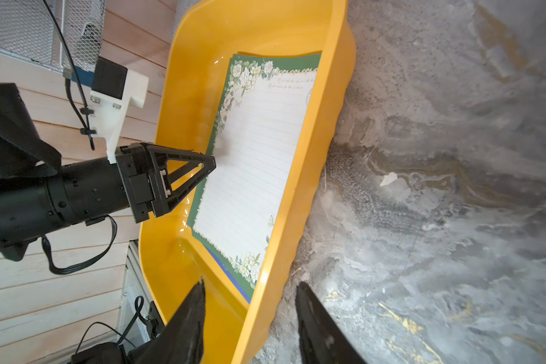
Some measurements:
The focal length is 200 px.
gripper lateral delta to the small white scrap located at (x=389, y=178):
10 centimeters to the right
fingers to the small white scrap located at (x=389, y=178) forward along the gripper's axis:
8 centimeters
